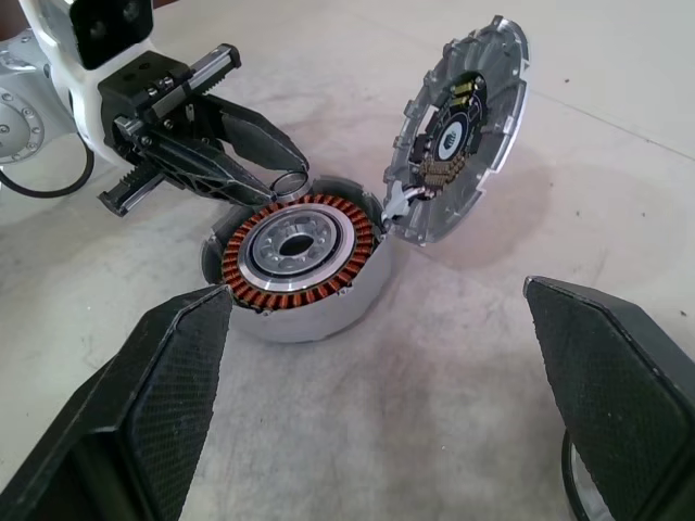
Prompt: Can you tell how much farther the camera is from the housing seen at (298,261) than from the spot at pixel (156,490)? Say it as you would aloud.
Response: Five inches.

Prompt: Can you tell how much farther the camera is from the spot at pixel (424,460) than from the spot at pixel (643,347)? Say it as you would aloud.
Response: Four inches.

Prompt: Can you tell how much farther the camera is from the spot at pixel (60,253) than from the spot at pixel (332,485)? Say it as you would aloud.
Response: Five inches.

Prompt: Can you tell how much farther the camera is from the spot at pixel (127,132) than from the spot at pixel (577,437)? Say it as you would aloud.
Response: Five inches.

Prompt: What's the as-the-crow-flies distance from the spot at pixel (332,485) to the spot at pixel (577,437)? Say it as you would aloud.
Response: Four inches.

Prompt: Estimate how far the housing seen at (298,261) lies from the spot at pixel (643,347) in the physical scene. Say it as you would aloud.
Response: Six inches.

